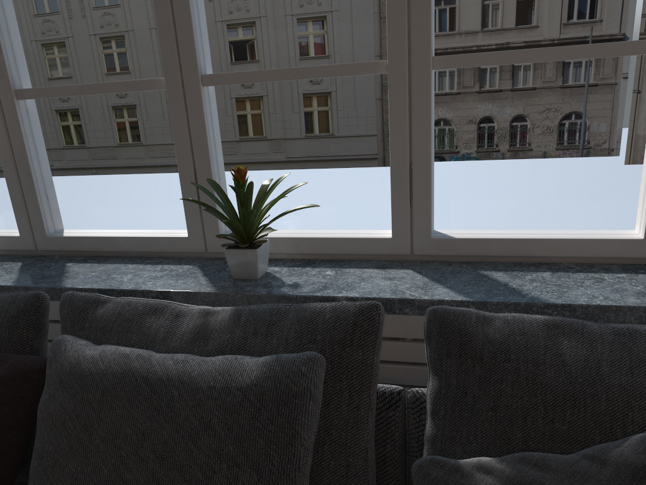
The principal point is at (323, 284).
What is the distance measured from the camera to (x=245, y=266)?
162 cm

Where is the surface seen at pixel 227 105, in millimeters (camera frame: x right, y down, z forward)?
(-9823, -18350, 57339)

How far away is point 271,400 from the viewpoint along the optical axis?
109cm

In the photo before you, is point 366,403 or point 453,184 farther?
point 453,184

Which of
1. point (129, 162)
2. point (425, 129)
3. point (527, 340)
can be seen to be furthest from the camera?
point (129, 162)

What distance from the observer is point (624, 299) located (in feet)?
4.34

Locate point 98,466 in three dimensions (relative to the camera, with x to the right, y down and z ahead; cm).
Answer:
(-46, 37, 114)

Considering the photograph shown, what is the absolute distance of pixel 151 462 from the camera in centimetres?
112

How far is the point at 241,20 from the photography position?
54.5 m

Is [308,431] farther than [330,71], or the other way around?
[330,71]

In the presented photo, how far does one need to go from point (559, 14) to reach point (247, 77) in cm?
5416

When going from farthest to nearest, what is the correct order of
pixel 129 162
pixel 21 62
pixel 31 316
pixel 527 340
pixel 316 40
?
pixel 129 162 > pixel 316 40 > pixel 21 62 > pixel 31 316 > pixel 527 340

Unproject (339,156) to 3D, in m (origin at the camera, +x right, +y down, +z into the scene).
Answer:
(1.69, -12.89, 56.43)

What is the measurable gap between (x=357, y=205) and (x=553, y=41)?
21.7 meters

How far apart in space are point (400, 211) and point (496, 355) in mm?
687

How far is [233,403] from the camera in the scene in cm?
110

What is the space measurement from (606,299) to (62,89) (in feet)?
5.72

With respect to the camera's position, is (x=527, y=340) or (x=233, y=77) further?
(x=233, y=77)

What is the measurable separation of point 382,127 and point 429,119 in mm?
55296

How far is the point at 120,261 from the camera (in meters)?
1.92

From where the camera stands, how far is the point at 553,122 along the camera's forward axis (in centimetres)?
4930

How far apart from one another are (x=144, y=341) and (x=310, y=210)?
4857 centimetres

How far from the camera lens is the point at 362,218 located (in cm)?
4736
